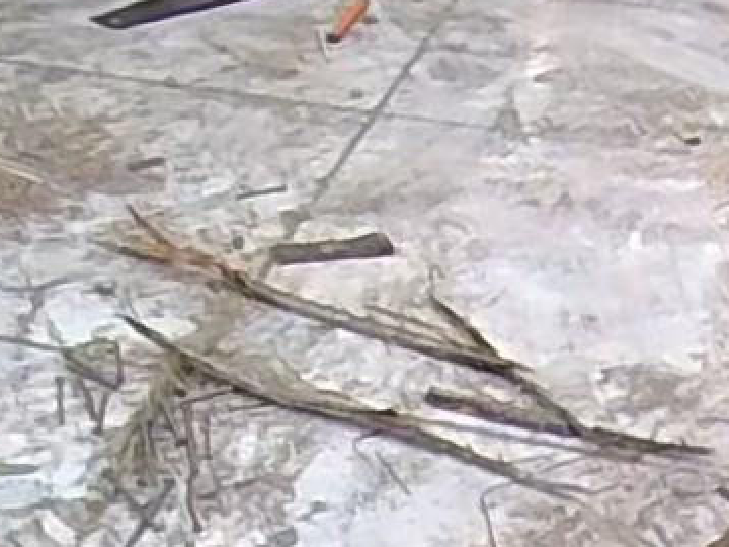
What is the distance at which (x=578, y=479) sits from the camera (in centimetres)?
57.6

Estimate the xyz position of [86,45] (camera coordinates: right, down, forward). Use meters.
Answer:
(-0.224, -0.183, 0.985)

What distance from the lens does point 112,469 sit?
1.819ft

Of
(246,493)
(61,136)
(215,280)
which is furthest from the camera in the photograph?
(61,136)

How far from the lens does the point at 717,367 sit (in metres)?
0.668

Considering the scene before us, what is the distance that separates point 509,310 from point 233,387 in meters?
0.175

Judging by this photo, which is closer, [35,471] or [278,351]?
[35,471]

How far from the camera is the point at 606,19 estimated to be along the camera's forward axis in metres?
1.210

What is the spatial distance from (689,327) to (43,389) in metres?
0.356

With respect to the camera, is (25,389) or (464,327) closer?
(25,389)

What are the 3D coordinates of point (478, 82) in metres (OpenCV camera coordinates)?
(0.095, -0.160, 1.039)

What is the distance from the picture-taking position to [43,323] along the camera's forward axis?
0.648 m

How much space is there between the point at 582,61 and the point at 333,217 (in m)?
0.413

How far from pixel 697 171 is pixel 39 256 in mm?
474

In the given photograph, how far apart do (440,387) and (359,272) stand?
12.3 centimetres

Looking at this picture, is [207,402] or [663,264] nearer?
[207,402]

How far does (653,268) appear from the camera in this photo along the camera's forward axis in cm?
76.3

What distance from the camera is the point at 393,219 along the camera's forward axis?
0.796 m

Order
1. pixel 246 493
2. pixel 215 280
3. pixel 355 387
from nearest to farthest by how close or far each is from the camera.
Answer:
pixel 246 493 → pixel 355 387 → pixel 215 280

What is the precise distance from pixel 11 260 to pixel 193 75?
311 mm

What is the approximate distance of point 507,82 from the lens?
103.9 centimetres

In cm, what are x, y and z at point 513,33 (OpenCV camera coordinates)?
(13.8, -22.2, 115.2)

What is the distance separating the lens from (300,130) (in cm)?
89.9
